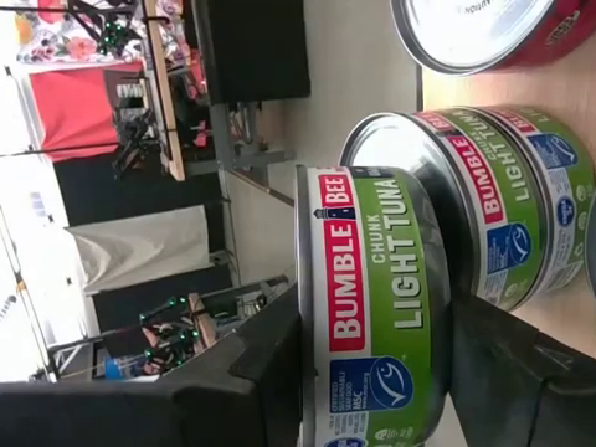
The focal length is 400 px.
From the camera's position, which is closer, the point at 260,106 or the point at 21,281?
the point at 260,106

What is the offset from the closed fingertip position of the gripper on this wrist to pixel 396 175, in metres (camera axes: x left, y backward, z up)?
(-0.006, -0.001, 0.033)

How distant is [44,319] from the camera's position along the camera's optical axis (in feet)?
14.87

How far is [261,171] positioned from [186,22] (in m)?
1.30

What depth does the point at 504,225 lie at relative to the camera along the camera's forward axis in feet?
0.37

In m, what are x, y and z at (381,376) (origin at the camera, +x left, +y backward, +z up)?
(-0.019, -0.087, -0.034)

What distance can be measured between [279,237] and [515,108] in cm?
342.5

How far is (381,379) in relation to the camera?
3.44 inches

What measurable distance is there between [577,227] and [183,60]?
355.8cm

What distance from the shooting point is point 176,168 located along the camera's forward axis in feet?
8.38

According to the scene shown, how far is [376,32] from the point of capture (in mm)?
1756

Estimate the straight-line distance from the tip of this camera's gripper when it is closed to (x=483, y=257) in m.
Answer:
0.04

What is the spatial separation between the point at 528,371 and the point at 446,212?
6.4 centimetres

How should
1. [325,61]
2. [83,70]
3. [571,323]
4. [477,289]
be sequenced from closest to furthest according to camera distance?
[477,289] → [571,323] → [325,61] → [83,70]

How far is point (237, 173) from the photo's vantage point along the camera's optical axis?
440.5 cm

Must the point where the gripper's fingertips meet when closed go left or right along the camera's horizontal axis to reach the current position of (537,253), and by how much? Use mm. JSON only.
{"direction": "right", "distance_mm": 54}

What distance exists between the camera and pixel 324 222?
96mm

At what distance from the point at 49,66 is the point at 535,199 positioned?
4.61 meters

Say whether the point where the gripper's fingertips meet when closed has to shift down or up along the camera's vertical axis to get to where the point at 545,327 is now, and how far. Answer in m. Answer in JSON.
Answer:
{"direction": "down", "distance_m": 0.025}

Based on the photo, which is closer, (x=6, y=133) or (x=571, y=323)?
(x=571, y=323)

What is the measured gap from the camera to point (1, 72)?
377.6 cm

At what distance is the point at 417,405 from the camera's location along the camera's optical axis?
0.09m

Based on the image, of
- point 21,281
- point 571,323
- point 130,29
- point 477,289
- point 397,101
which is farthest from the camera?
point 21,281

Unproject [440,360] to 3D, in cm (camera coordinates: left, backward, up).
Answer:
(-3.3, -8.9, -3.1)

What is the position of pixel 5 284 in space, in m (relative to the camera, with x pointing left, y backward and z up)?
(2.945, -4.345, -0.625)

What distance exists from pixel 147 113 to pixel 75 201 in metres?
1.63
